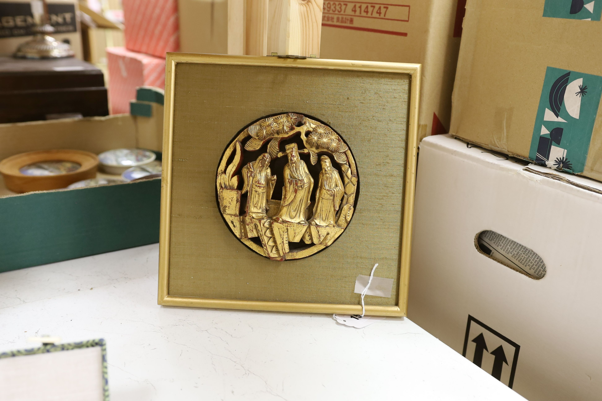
Seen from the camera, the pink box @ column 131, row 76 lies at a depth of 50.3 inches.
Seen from the camera, the small ceramic dish @ column 94, row 183 lies at a depth of 38.6 inches.
Seen from the camera, the bearded robed figure @ column 295, row 189 lies at a depth of 29.4 inches.
Seen from the camera, pixel column 380, row 222 lies at a depth of 30.3 inches.
Seen from the camera, the white tag string lies at a depth of 30.4 inches.
Seen from the camera, pixel column 249, row 180 lies at a depth of 29.5 inches.
Relative to the camera, the white paper price tag sits at a depth of 30.4 inches.
